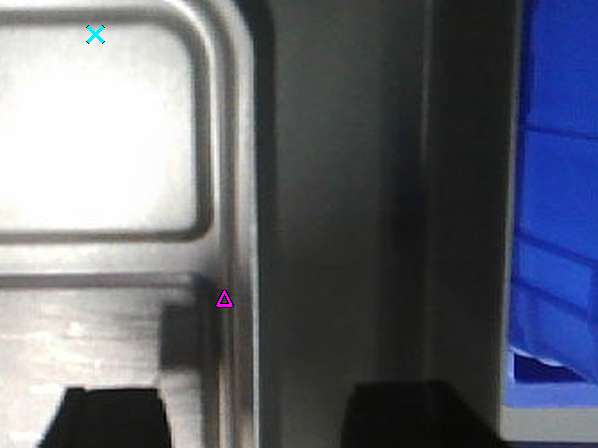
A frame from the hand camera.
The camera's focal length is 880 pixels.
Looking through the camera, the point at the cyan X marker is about 136 mm away.
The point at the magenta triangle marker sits 146 mm from the camera.
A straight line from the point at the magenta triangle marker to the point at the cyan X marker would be 47 mm long.
